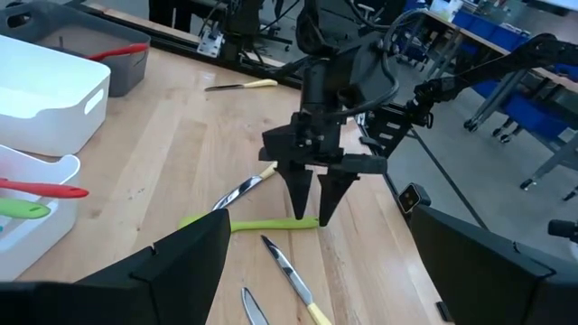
1. How far do the fingertips need to slide left or right to match up with the red utensil near 57,190, in cm? A rough figure will do.
19 centimeters to the left
2. how far left-right is the green spoon near 19,208 relative to the hand
(in cm) A rough figure will do.
20 centimeters to the left
3. How far must I push the gripper forward so the fingertips line up with the red utensil near 57,190, in cm? A rough figure will do.
10 centimeters
4. Forward distance along the gripper's axis, fingertips to the green spoon near 19,208, in cm? A rough figure will do.
8 centimeters
